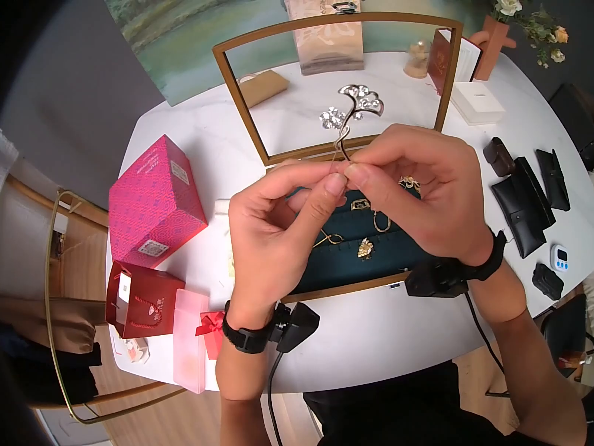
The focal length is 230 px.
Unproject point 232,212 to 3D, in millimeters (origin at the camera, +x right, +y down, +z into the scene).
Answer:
(-48, -8, 165)

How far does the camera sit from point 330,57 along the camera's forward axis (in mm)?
492

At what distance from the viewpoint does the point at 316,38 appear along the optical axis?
0.453m

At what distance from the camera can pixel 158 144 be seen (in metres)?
0.427

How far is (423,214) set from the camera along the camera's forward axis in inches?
4.86

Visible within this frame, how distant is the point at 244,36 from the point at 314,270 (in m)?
0.360

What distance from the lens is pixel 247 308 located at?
178mm

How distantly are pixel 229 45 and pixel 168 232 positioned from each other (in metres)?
0.331

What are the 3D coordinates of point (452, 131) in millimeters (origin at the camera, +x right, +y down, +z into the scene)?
(354, -222, 412)

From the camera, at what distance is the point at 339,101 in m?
0.477

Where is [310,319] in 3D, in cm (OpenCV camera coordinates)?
(1.2, 10.0, 22.3)

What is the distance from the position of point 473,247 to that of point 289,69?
666 mm

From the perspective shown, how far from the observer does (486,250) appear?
0.445 feet

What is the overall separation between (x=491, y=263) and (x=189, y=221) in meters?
0.453

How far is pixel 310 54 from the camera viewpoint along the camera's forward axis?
0.488 m

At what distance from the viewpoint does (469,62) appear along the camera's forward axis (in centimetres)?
32.9
